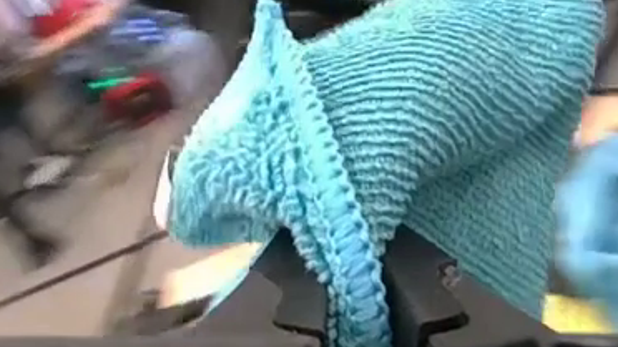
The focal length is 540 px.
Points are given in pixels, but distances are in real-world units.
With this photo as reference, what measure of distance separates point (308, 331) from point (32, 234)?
3.751 meters

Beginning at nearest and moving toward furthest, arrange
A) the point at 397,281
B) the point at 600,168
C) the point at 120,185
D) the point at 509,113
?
the point at 397,281, the point at 509,113, the point at 600,168, the point at 120,185

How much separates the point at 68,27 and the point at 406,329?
4.646 m

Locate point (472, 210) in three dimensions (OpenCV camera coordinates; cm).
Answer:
(3.2, 0.7, 10.8)

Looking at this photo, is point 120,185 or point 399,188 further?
point 120,185

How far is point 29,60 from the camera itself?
4.085 metres

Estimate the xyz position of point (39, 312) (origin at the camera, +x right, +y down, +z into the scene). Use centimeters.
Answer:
(-143.3, 73.8, 285.6)

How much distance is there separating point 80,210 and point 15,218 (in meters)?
0.494

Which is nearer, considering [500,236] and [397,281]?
[397,281]

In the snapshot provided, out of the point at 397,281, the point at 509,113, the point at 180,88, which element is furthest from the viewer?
the point at 180,88

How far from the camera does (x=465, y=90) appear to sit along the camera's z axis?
9.4 cm

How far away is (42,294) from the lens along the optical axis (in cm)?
299.3

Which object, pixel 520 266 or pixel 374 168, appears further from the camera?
pixel 520 266

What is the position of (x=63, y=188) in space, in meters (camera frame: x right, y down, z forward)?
(-1.964, 0.117, 4.262)

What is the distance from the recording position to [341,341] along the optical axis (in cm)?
7.4

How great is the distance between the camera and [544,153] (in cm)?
11.3

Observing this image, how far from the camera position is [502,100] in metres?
0.098

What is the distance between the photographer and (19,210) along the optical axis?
10.970 ft

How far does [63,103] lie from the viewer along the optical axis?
428.5cm

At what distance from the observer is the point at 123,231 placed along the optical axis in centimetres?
313.4

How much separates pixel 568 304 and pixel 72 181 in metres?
4.312

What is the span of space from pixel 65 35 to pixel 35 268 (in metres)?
1.850

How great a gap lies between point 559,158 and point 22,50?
480.2 centimetres
